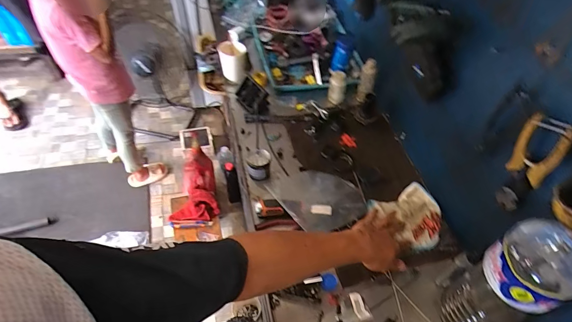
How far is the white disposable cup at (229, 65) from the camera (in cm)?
92.6
